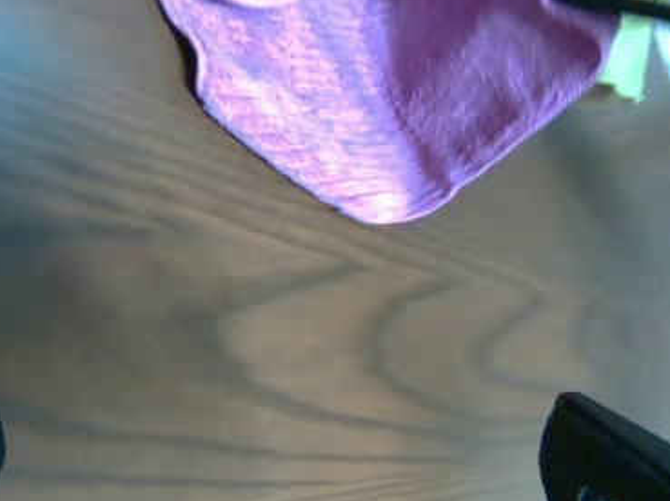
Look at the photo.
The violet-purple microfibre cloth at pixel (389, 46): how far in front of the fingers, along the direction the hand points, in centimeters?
26.4 cm
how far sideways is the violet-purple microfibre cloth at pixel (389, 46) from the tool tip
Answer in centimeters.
right by 6.9 cm
